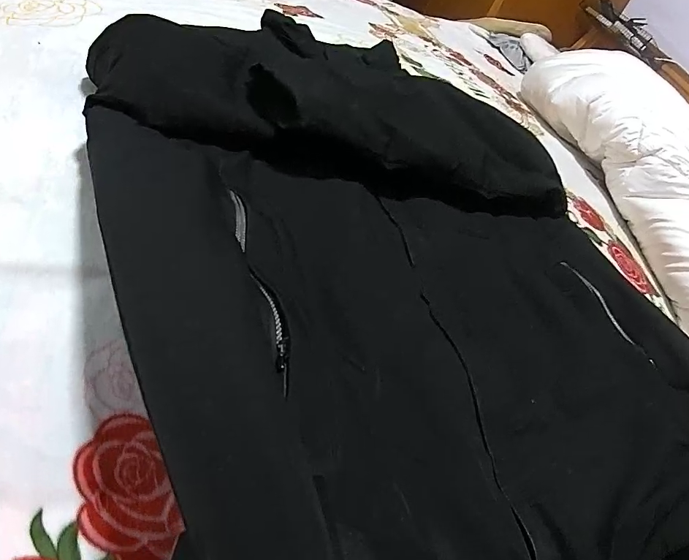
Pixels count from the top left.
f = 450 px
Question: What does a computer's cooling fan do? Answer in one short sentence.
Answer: It moves air through the computer to carry heat away from its parts.

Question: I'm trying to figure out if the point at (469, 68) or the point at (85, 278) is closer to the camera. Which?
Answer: The point at (85, 278).

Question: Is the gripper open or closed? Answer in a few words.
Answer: Can't tell; no gripper is visible.

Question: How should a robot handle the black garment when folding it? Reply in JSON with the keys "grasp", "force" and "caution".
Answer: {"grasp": "pinch the fabric at an edge or sleeve", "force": "gentle but firm", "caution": "avoid snagging the zippers"}

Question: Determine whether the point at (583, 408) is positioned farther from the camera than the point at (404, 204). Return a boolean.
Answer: False

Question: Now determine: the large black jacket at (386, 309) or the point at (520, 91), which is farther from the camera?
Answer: The point at (520, 91).

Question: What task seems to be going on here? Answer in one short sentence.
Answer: Someone or something seems to be folding a piece of clothing on a bed.

